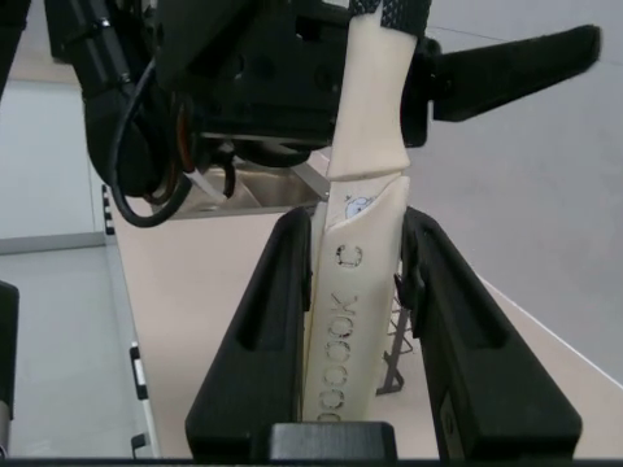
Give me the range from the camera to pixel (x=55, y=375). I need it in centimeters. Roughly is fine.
Maybe 137 cm.
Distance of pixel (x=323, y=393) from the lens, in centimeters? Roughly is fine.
It's 13 cm away.
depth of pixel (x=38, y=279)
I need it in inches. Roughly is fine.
Around 69 in.
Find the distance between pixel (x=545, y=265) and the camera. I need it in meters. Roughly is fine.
Close to 0.71 m.
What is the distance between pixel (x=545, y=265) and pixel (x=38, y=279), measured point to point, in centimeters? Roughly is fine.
Somewhere around 184 cm.
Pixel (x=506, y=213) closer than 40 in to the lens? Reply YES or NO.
YES
